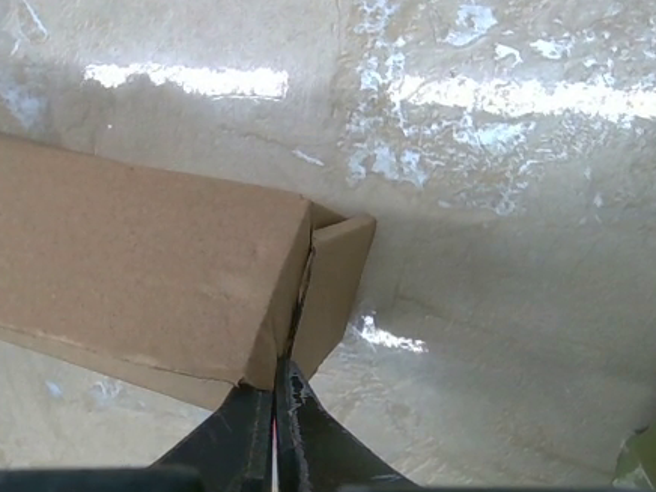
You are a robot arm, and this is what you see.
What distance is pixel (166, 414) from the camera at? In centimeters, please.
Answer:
Looking through the camera, pixel (166, 414) is about 26.0 centimeters away.
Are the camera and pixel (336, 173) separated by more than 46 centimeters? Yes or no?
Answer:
No.
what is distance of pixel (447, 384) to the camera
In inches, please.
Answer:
Pixel (447, 384) appears at a camera distance of 9.0 inches.
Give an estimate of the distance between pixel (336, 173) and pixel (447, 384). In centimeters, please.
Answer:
The distance of pixel (336, 173) from pixel (447, 384) is about 9.2 centimeters.
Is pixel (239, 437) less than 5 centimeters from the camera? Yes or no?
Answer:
No.
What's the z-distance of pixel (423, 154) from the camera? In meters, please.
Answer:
The distance from the camera to pixel (423, 154) is 0.222 meters.
